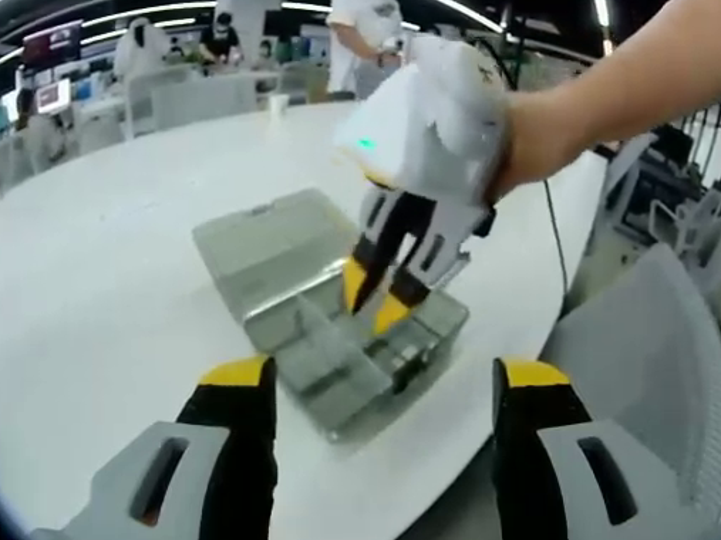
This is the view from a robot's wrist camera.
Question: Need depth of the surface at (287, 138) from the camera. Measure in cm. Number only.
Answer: 76

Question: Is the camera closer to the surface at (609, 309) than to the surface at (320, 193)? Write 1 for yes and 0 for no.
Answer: 1

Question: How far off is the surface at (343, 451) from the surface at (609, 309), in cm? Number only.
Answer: 29

